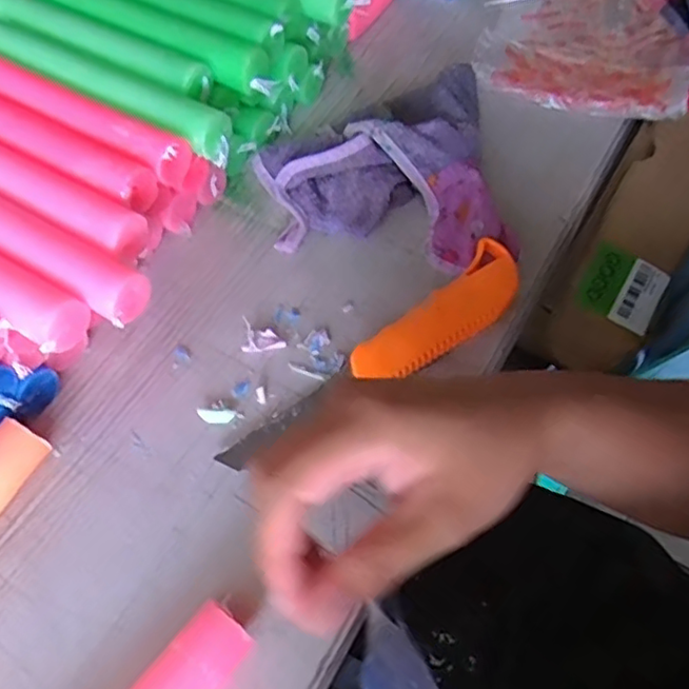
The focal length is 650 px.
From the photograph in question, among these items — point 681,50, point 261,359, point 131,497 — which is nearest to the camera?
point 131,497

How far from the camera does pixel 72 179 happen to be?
36.6cm

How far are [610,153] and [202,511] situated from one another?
379mm

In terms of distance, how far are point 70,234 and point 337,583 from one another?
0.240m

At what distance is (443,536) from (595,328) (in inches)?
12.40

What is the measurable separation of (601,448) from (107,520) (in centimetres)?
24.8

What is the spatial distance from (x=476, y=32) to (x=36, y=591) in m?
0.474

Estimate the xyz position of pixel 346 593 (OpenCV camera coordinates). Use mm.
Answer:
(1, 79, 207)

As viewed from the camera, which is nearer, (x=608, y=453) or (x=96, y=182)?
(x=608, y=453)

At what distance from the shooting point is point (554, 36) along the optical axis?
0.505 meters

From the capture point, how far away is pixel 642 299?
47.4 cm

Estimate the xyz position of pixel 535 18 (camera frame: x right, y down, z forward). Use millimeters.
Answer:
(153, -260, 521)

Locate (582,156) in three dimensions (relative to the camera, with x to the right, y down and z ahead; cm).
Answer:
(17.3, -13.7, 47.6)

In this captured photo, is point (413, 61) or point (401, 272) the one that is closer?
point (401, 272)

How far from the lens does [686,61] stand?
0.462 meters

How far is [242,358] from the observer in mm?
385

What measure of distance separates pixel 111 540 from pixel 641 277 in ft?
1.288

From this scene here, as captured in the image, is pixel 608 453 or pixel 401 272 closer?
pixel 608 453

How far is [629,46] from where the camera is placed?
0.494 metres

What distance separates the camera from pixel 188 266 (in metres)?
0.424

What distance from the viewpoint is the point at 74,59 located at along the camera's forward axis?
0.418 metres

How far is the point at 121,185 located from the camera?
1.183 feet

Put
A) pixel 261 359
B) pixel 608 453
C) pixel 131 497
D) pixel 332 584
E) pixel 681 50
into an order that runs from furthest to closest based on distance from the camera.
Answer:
1. pixel 681 50
2. pixel 261 359
3. pixel 131 497
4. pixel 608 453
5. pixel 332 584
